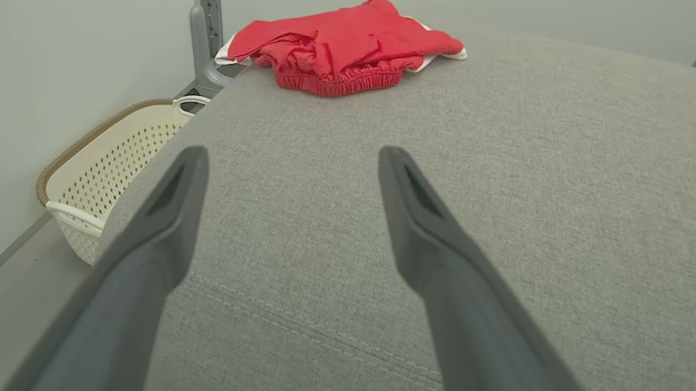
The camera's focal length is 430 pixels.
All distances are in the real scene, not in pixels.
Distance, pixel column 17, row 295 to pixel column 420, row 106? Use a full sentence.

The distance from pixel column 17, row 295 to pixel column 420, row 106 is 55.9 cm.

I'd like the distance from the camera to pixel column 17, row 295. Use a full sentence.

In this image, the depth of pixel column 17, row 295 is roughly 52.3 cm.

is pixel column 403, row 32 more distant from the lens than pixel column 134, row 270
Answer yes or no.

Yes.

